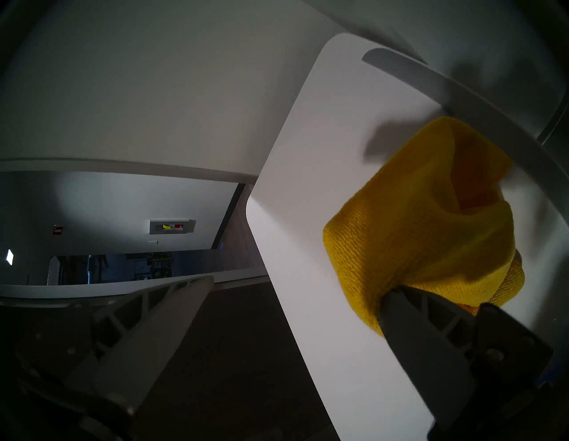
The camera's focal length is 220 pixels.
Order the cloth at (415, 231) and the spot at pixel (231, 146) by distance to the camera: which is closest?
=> The cloth at (415, 231)
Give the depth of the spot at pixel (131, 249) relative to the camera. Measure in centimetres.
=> 304.4 centimetres
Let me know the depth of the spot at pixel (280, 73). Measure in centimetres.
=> 44.1 centimetres
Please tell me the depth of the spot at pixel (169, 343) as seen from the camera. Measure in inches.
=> 3.0 inches
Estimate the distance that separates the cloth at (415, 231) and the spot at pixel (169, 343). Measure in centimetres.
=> 11.2 centimetres
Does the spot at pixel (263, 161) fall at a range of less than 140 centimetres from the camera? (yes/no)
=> Yes
